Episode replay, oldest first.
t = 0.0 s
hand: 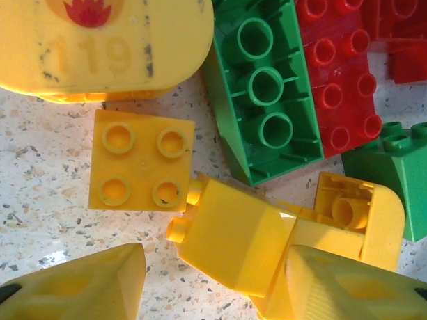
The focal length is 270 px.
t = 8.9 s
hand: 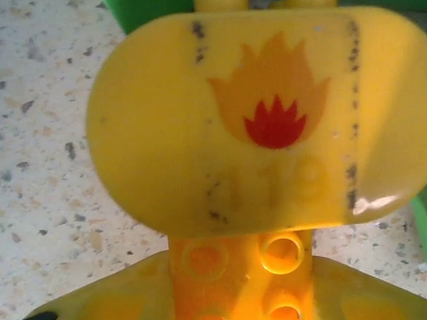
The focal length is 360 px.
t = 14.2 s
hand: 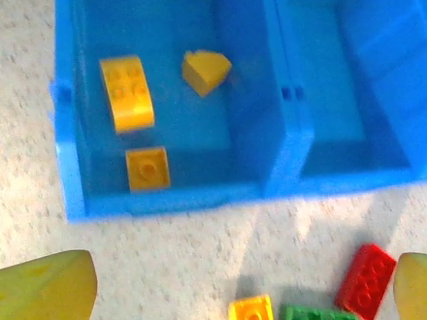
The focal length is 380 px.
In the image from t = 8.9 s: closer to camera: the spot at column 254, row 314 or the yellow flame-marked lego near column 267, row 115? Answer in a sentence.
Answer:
The yellow flame-marked lego near column 267, row 115 is in front.
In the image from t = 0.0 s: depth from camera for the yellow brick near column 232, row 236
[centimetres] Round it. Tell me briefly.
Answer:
Estimated at 9 centimeters.
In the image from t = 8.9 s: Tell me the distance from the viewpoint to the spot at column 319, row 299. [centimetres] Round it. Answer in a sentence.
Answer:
I'd say 7 centimeters.
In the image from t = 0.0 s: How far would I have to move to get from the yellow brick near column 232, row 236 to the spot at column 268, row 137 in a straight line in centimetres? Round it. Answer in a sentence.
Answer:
It comes to 4 centimeters.
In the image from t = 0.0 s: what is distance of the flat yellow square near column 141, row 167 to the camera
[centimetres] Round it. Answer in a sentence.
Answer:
That's 9 centimeters.
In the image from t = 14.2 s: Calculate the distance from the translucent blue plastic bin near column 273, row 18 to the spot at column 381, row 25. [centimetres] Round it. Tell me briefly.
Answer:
Looks like 16 centimeters.
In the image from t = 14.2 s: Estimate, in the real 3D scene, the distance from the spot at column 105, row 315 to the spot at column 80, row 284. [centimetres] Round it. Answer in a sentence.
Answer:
I get 23 centimeters.
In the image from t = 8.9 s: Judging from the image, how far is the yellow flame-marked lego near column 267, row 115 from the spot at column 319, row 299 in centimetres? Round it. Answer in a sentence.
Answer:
That's roughly 4 centimeters.
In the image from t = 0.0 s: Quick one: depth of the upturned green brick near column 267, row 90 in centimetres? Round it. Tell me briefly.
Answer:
Depth: 10 centimeters.
